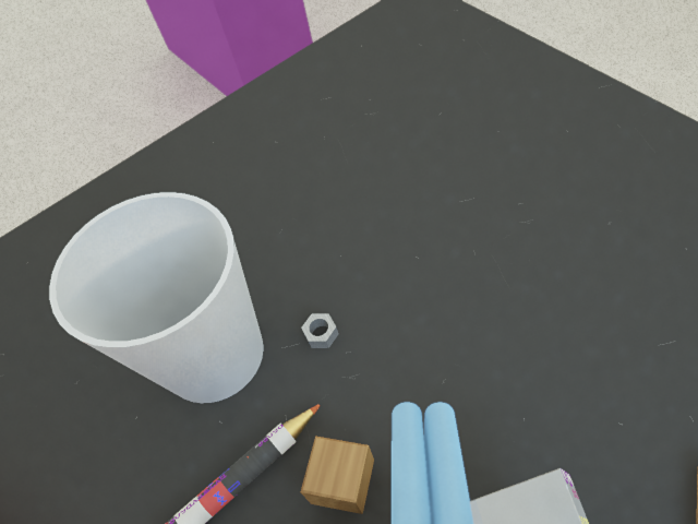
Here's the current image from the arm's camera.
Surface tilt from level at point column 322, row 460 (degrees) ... 0 deg
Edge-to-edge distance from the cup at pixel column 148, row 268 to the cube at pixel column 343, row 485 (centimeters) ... 6.3 cm
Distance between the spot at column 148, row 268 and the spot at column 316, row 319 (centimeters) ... 10.4 cm
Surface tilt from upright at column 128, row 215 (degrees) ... 8 deg
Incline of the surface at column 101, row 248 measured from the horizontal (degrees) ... 82 deg
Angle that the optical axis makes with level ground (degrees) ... 55 deg
